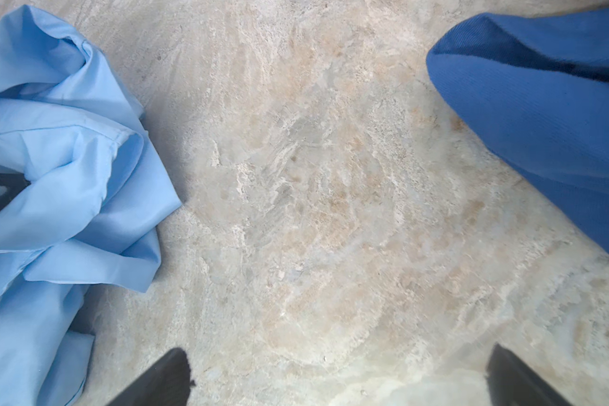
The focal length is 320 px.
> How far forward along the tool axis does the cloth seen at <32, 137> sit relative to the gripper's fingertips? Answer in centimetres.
17.6 cm along the approach axis.
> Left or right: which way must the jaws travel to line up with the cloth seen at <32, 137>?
Left, that's it.
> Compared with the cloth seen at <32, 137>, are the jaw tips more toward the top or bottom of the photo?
The jaw tips are nearer the bottom of the photo than the cloth seen at <32, 137>.
